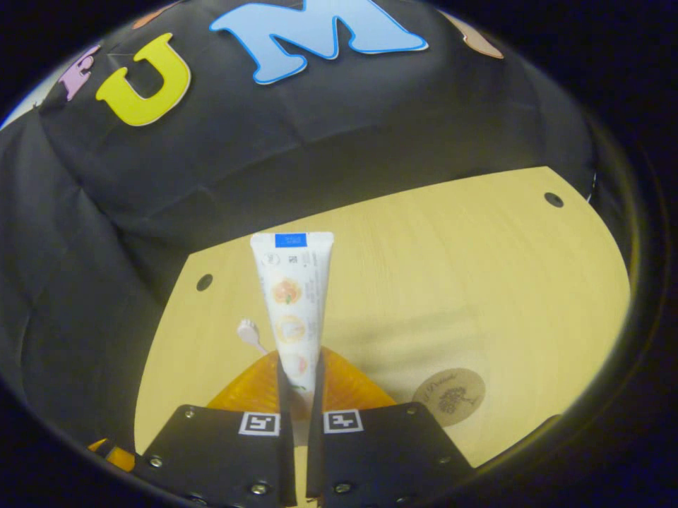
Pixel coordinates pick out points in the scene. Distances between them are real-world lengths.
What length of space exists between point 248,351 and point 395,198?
451 millimetres

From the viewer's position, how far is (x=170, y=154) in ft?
1.368

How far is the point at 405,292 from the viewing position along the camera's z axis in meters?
0.320

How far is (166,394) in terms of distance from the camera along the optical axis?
10.25 inches

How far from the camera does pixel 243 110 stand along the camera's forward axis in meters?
0.357

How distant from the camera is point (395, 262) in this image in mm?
366

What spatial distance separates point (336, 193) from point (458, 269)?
13.44 inches

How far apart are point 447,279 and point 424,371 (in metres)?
0.153

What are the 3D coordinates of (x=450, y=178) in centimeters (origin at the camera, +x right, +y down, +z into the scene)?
(27.6, -20.3, 47.4)

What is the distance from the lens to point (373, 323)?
0.302m

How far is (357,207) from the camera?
509mm

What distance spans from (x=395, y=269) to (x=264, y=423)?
1.060ft

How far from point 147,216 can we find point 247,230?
0.389m

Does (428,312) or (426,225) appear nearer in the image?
(428,312)

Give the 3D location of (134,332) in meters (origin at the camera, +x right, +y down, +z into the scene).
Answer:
(-0.936, 0.426, 0.669)

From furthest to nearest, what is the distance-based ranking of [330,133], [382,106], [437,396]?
1. [330,133]
2. [382,106]
3. [437,396]

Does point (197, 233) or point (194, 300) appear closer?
point (194, 300)

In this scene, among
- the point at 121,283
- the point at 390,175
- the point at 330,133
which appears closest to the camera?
the point at 330,133

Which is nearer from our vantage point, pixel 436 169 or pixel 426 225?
pixel 426 225

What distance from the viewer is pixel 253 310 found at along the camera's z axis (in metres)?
0.372

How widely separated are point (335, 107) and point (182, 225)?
0.598m

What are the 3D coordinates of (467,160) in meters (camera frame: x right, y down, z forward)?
(0.312, -0.245, 0.428)

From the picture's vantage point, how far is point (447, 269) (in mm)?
321
